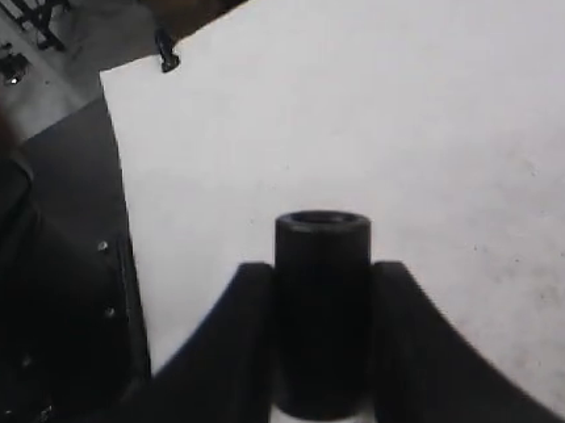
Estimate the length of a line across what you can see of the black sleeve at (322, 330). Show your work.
Physical size: about 3.4 cm
Edges: (322, 210), (322, 421)
Size in pixels = 421 - 210 = 211 px
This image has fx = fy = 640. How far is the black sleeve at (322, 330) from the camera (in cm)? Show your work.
Distance from the camera = focal length * physical size / size in pixels = 640 * 3.4 / 211 = 10.3 cm
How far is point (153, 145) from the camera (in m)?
0.632
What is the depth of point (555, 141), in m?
0.444
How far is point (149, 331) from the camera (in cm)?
47.9
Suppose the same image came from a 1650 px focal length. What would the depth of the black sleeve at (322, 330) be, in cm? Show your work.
Distance from the camera = focal length * physical size / size in pixels = 1650 * 3.4 / 211 = 26.6 cm
